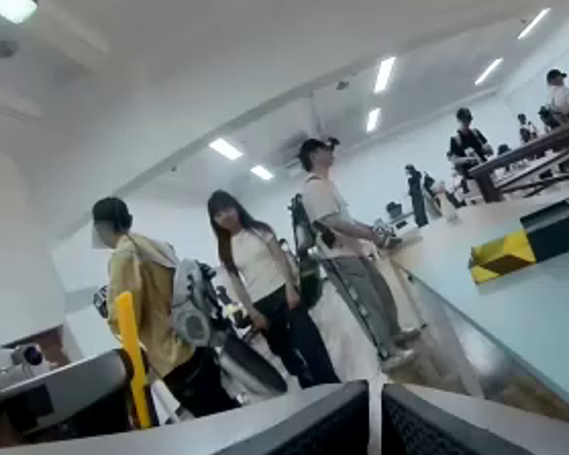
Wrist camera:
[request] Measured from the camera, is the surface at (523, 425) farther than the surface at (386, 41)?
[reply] No.
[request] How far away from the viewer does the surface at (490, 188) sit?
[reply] 6.3 feet.
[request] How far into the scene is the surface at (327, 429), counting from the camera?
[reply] 0.3 feet.
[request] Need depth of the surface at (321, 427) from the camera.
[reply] 0.3 feet.
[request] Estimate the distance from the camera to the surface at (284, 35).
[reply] 7.8 feet.
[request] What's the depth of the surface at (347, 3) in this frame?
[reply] 7.4 feet.
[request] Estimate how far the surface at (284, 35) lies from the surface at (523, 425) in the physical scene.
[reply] 9.3 feet.
